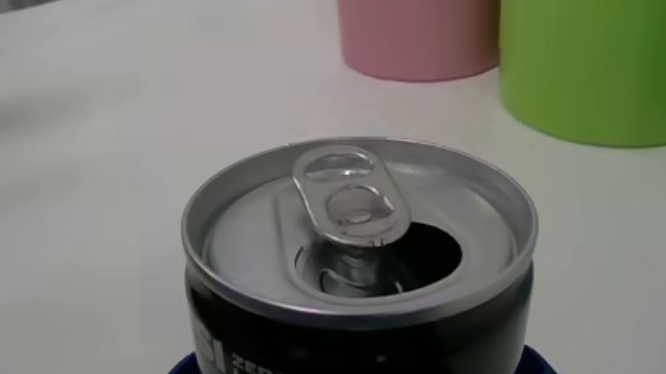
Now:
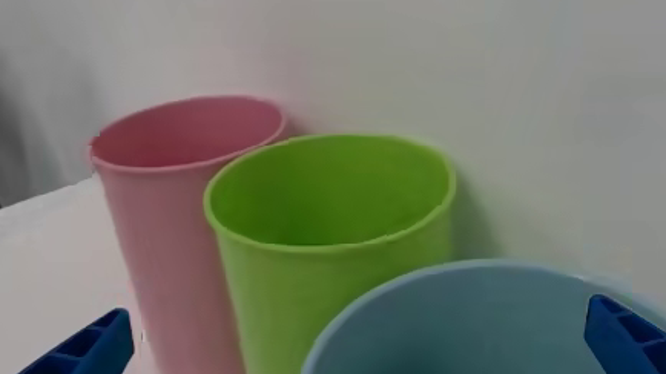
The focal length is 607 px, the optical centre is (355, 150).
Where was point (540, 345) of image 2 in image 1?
out of view
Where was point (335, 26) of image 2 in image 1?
out of view
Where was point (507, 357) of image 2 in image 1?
out of view
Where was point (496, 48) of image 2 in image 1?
out of view
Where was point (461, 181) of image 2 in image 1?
out of view
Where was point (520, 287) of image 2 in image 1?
out of view
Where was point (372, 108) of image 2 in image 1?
out of view
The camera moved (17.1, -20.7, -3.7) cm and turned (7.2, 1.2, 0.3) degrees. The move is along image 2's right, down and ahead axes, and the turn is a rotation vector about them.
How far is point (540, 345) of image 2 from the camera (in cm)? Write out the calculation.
Same point in image 1: out of view, so can't triangulate
Estimated depth ≈ 30.2 cm
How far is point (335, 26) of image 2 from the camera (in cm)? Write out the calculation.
Same point in image 1: out of view, so can't triangulate
Estimated depth ≈ 47.3 cm
